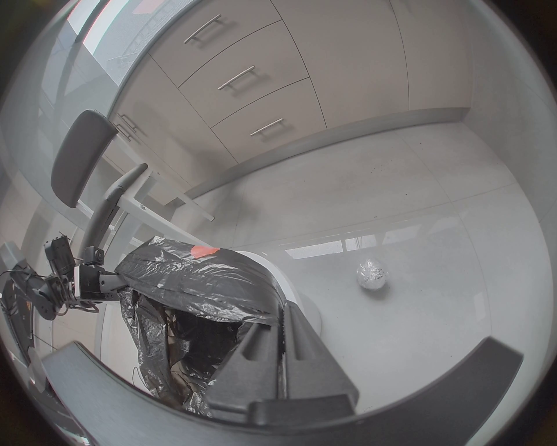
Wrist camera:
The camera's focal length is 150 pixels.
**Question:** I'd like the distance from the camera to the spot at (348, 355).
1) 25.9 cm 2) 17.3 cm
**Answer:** 1)

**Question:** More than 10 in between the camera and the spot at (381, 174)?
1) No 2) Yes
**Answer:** 2)

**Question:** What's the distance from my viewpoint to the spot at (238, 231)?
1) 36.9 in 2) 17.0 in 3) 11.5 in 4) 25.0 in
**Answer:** 4)

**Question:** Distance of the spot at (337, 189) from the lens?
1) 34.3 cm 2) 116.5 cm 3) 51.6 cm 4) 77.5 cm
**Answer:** 3)

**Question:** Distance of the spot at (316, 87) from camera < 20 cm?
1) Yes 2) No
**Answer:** 2)

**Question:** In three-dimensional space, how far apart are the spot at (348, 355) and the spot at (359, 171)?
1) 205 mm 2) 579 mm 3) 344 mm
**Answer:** 2)

